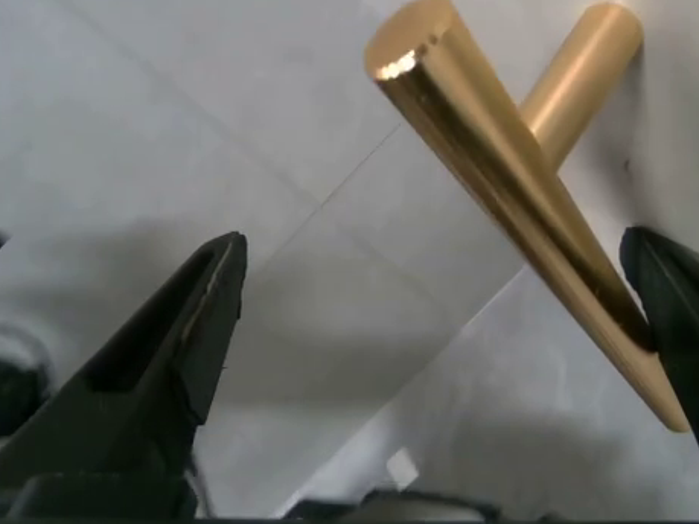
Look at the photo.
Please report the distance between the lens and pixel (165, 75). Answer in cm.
50.3

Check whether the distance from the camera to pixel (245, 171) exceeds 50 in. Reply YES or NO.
NO.

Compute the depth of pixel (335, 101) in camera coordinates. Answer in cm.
56.6

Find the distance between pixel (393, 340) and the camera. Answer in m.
0.826

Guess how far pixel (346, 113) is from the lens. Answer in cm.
57.8

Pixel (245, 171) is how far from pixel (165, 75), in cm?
12.7

